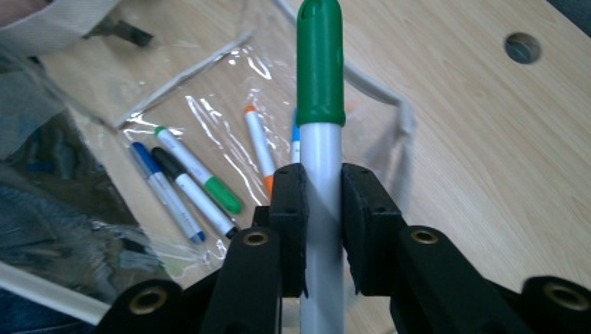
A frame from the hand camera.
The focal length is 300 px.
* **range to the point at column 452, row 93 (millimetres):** 374
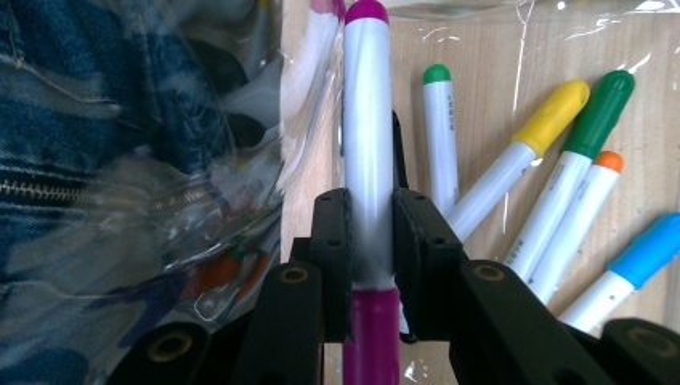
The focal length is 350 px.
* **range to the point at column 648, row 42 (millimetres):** 181
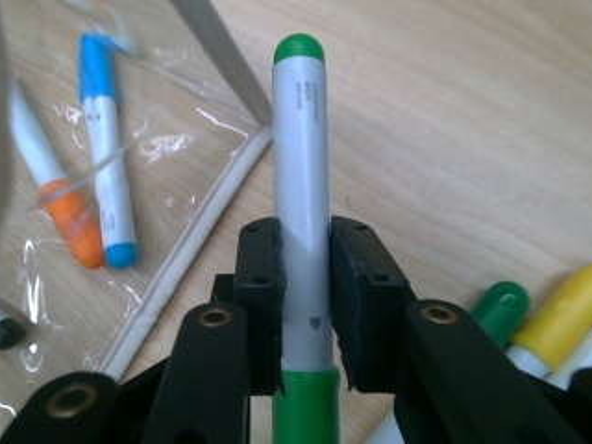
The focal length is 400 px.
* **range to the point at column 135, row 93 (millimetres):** 213
